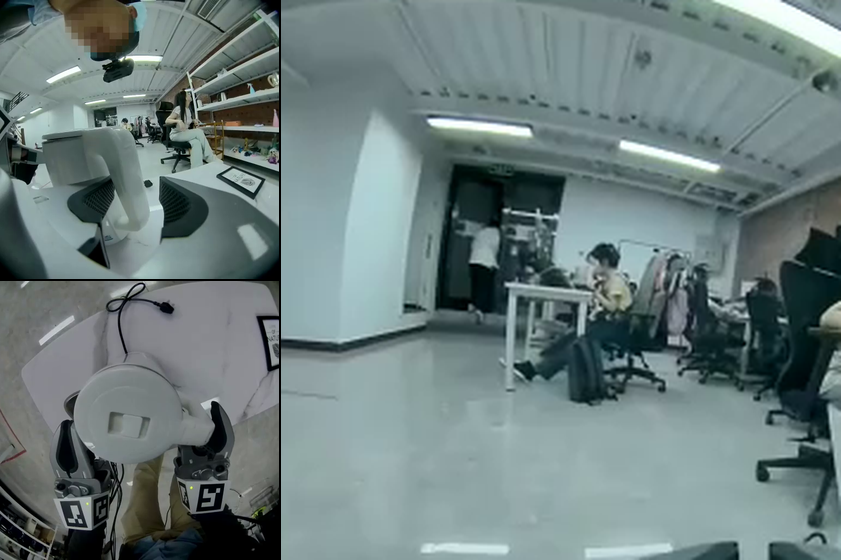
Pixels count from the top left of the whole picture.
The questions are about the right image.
**Question:** What distance separates the surface at (754, 174) from the camera in meters? Answer in JSON.
**Answer:** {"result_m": 4.22}

**Question:** Need depth of the surface at (683, 520) from the camera. In meters, please. Answer in JSON.
**Answer:** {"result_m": 0.97}

**Question:** I need the actual distance from the surface at (663, 124) to the surface at (683, 520), not the on-screen one. In meters, please. Answer in JSON.
**Answer:** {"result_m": 4.23}

**Question:** please estimate depth for the surface at (476, 393)
In meters, please. Answer in JSON.
**Answer:** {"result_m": 2.56}

